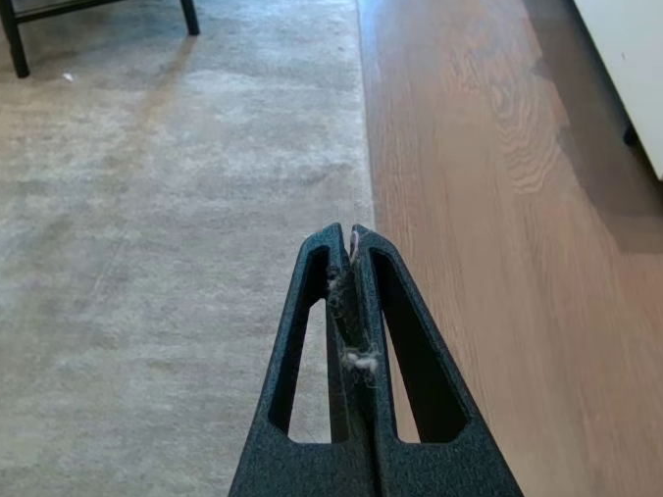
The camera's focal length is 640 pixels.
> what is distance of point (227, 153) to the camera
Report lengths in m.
1.26
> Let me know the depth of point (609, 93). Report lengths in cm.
145
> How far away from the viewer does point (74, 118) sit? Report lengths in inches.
51
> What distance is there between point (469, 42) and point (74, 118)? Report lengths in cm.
91
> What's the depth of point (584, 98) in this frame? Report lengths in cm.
143
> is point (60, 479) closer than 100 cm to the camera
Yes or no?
yes
